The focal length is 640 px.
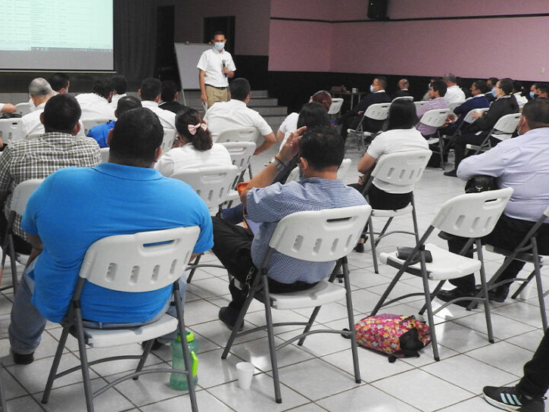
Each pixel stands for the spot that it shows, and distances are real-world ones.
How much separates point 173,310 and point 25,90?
10.6 metres

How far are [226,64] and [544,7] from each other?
19.5 ft

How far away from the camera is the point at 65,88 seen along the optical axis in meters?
6.28

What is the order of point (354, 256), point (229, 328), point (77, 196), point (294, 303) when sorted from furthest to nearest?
point (354, 256), point (229, 328), point (294, 303), point (77, 196)

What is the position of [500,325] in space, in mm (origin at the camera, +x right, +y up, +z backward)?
(1240, -657, -3604)

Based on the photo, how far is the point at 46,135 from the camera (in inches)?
119

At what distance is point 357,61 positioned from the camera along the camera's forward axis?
1444 cm

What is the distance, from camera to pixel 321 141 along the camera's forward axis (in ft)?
8.91

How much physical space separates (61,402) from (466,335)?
2089 millimetres

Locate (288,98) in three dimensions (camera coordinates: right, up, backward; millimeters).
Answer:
(296, 2389, -14302)

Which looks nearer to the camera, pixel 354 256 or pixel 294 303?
pixel 294 303

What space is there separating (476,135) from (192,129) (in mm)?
5742

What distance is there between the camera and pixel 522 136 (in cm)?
365

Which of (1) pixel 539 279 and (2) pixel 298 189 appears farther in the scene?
(1) pixel 539 279

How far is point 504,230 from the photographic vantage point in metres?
3.58

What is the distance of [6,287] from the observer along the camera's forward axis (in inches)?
134

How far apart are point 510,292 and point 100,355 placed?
2.60 metres

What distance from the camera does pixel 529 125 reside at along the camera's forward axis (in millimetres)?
3724

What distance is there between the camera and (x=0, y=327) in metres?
3.14

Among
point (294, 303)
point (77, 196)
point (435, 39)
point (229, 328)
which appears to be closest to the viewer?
point (77, 196)

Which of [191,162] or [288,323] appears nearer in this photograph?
[288,323]

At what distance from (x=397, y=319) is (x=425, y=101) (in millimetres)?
7167

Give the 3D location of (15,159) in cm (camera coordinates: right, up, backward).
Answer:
(-121, 22, -293)
